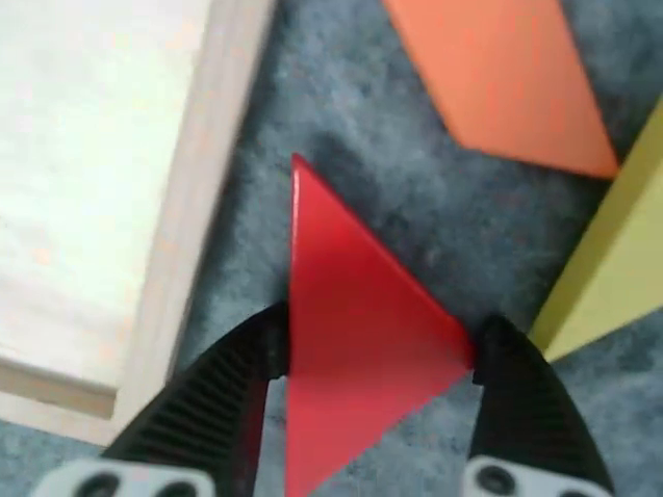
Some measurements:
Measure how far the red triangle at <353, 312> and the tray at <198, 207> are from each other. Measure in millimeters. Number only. 43
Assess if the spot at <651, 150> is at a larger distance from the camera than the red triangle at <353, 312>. No
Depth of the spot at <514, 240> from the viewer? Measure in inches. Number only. 4.5
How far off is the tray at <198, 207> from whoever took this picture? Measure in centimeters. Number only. 10.5
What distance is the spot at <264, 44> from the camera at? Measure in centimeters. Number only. 9.6
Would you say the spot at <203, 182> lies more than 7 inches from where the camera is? No
